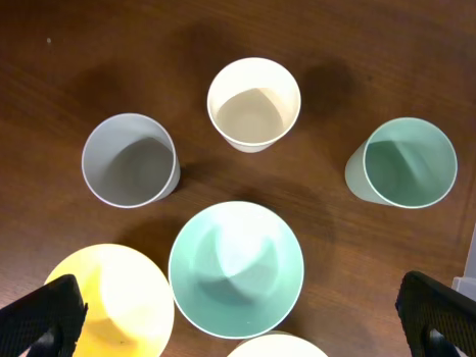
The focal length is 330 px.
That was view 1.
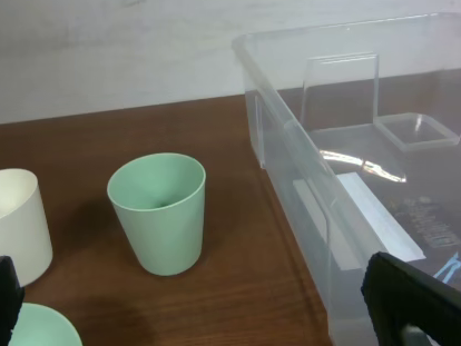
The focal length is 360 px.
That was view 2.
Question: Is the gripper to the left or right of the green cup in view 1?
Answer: left

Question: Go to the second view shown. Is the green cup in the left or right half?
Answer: left

